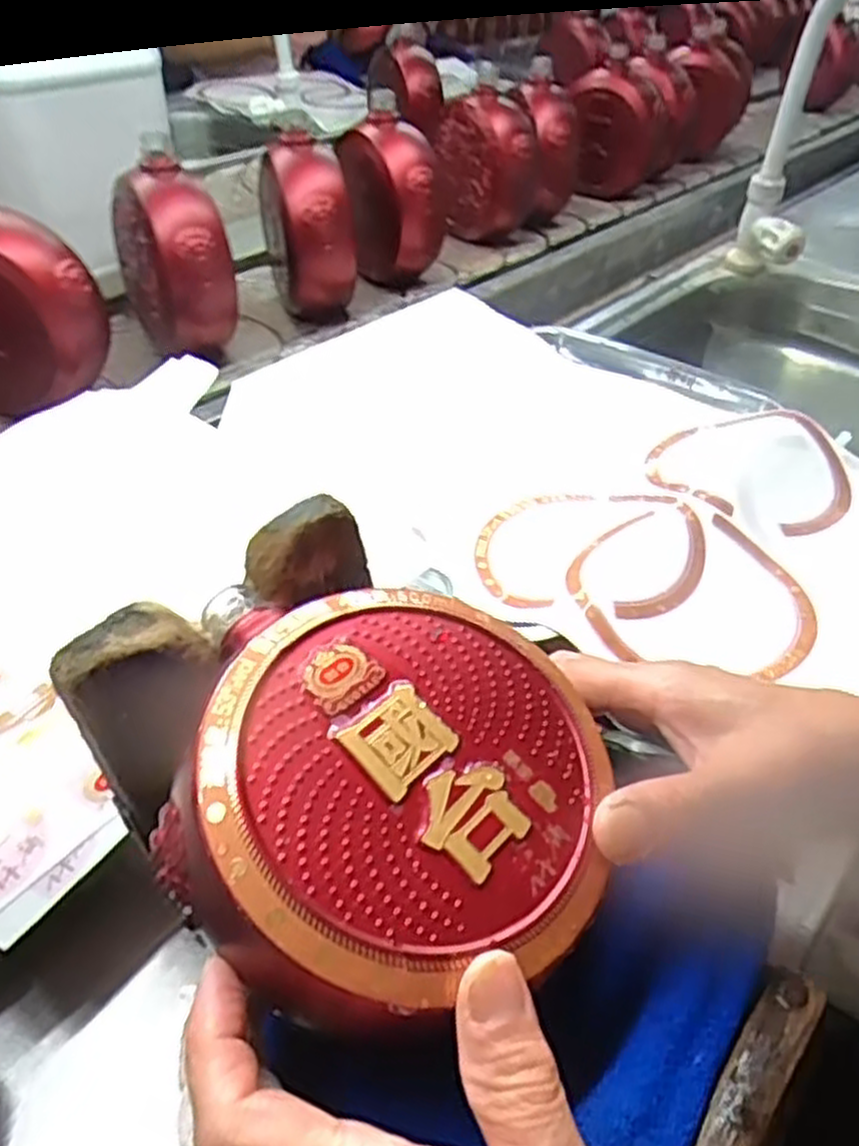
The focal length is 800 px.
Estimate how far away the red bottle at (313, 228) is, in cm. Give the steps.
Edge pixels: (292, 134), (324, 322)
True span ≈ 17.2 cm
Apparent span = √((324 - 292)² + (322 - 134)²) = 191 px
Depth = focal length · true span / apparent span = 800 · 17.2 / 191 = 72.0 cm
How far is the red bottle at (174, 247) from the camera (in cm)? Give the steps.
Edge pixels: (144, 135), (200, 357)
True span ≈ 18.2 cm
Apparent span = √((200 - 144)² + (357 - 135)²) = 229 px
Depth = focal length · true span / apparent span = 800 · 18.2 / 229 = 63.6 cm
